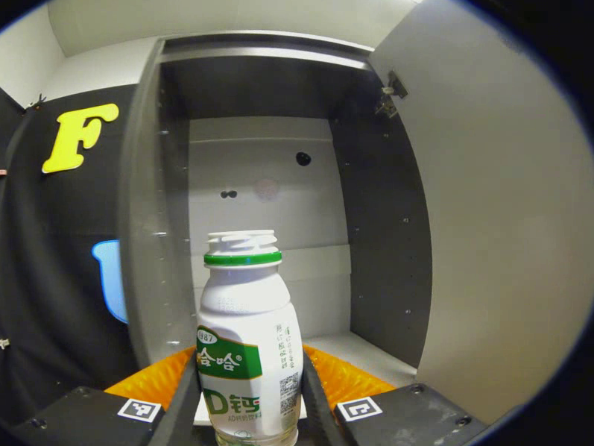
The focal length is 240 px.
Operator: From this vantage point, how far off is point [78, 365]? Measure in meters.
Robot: Point [78, 365] sits 0.393 m from the camera.
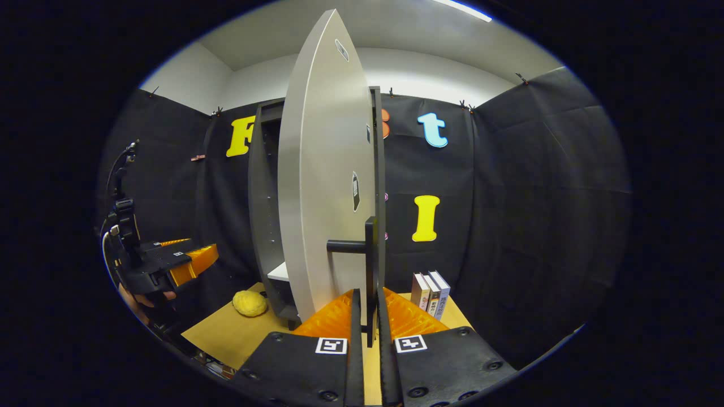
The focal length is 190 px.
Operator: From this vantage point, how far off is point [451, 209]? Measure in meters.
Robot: Point [451, 209] sits 0.989 m from the camera.
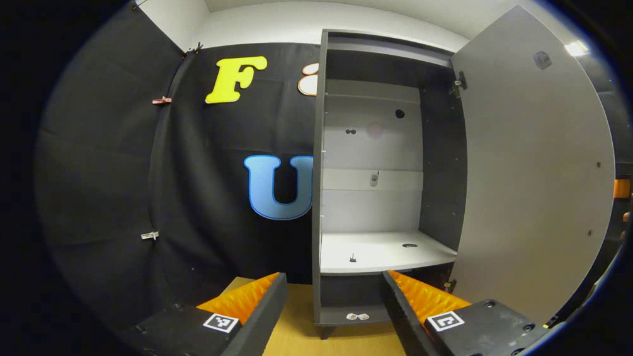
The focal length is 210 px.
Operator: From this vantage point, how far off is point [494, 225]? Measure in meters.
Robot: Point [494, 225] sits 0.272 m from the camera.
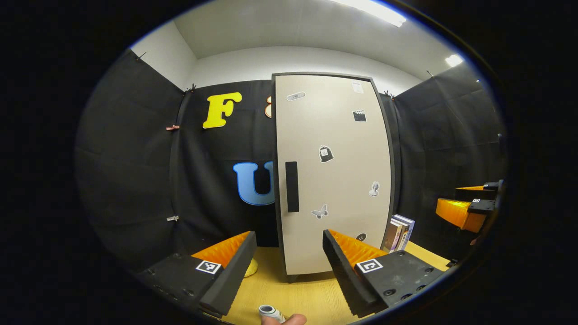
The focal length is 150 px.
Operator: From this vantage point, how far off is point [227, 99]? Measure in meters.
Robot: Point [227, 99] sits 0.899 m from the camera.
